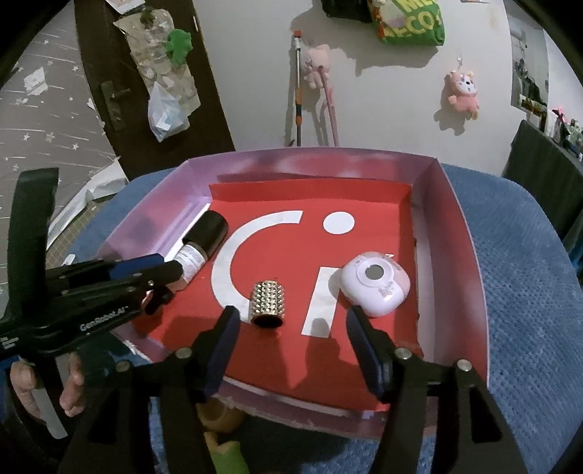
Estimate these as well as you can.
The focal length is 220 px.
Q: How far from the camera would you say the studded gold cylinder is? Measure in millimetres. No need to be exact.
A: Maybe 150 millimeters.
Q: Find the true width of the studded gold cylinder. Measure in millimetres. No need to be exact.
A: Close to 24 millimeters.
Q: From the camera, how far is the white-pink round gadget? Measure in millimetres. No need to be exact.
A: About 146 millimeters from the camera.
